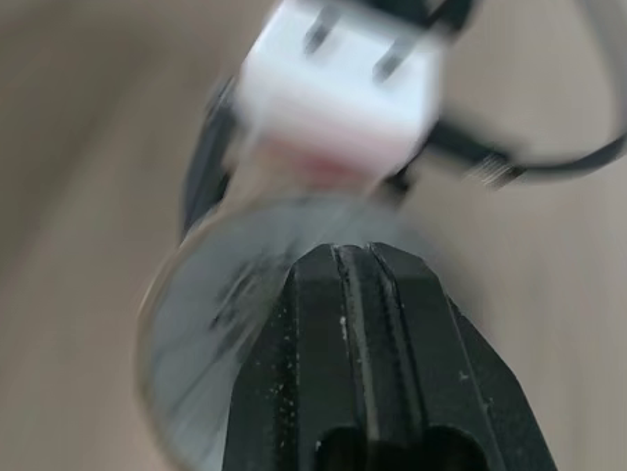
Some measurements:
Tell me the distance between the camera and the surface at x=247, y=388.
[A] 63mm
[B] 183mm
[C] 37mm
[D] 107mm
[A] 63mm
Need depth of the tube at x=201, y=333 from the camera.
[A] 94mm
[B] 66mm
[A] 94mm
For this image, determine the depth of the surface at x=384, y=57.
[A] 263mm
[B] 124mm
[B] 124mm
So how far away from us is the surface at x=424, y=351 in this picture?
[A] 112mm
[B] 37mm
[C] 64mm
[C] 64mm
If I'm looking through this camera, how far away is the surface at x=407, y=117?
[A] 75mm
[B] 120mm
[B] 120mm
